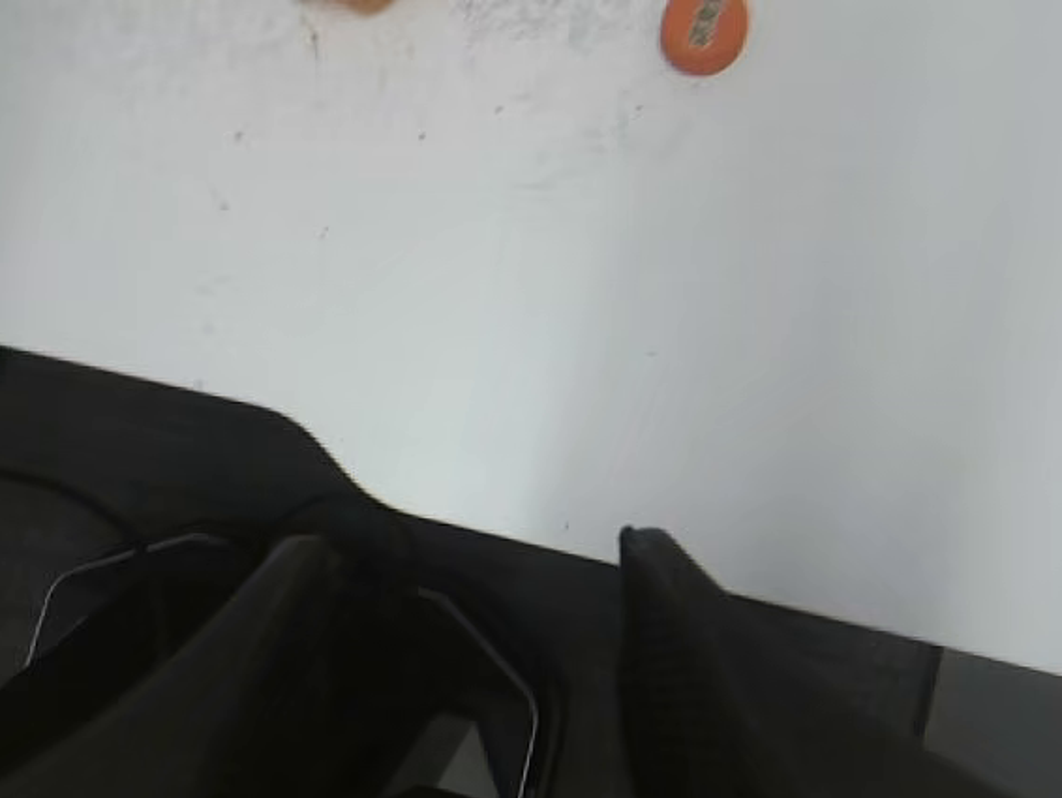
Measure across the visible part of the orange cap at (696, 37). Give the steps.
Physical span: about 2.7 cm
Opposite edges: (661, 37), (743, 37)
Span in pixels = 743 - 661 = 82 px
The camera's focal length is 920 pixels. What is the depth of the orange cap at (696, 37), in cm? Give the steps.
Distance from the camera = focal length * physical span / span in pixels = 920 * 2.7 / 82 = 30.3 cm
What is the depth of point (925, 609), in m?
0.287
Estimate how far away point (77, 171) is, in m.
0.343
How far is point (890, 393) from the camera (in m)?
0.295
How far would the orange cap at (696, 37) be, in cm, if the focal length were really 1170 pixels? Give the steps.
Distance from the camera = focal length * physical span / span in pixels = 1170 * 2.7 / 82 = 38.5 cm
